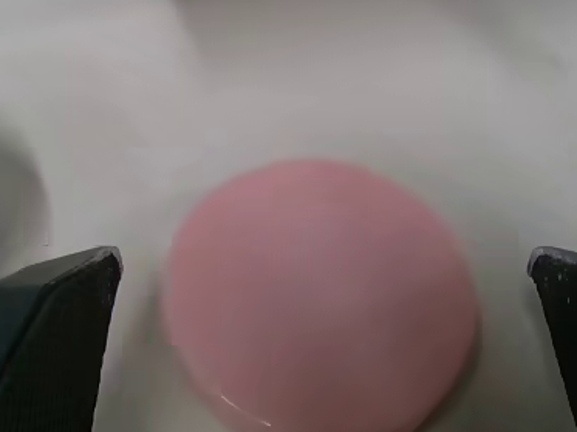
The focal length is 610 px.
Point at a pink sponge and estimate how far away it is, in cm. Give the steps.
Location: (320, 302)
Edge pixels: (201, 205), (433, 409)
Apparent size = √((433 - 201)² + (409 - 205)²) = 309 px
True size ≈ 5.5 cm
Depth = focal length × true size / apparent size = 610 × 5.5 / 309 = 10.9 cm
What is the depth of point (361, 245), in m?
0.109
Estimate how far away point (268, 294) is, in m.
0.102
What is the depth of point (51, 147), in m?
0.140
